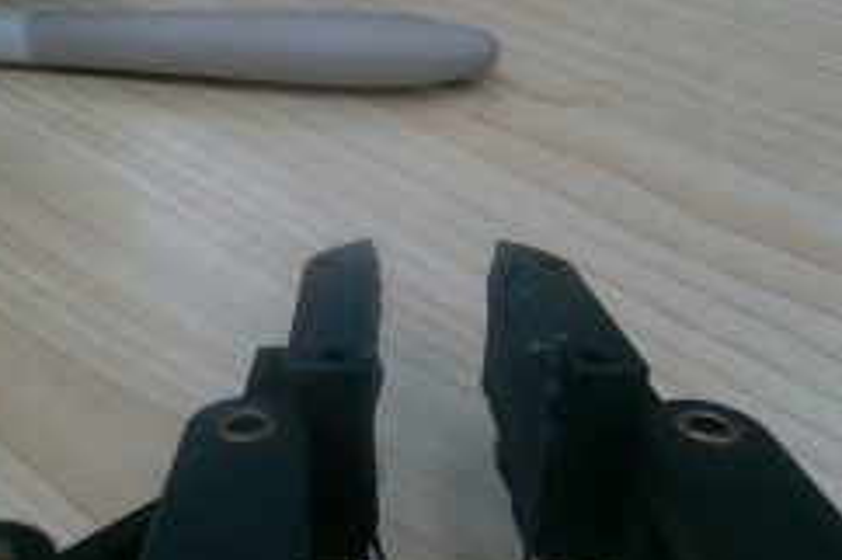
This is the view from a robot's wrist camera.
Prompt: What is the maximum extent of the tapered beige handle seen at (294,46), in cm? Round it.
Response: Somewhere around 12 cm.

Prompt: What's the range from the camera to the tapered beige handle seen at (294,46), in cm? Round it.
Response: 18 cm from the camera.

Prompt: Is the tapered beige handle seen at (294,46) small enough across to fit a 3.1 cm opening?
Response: Yes

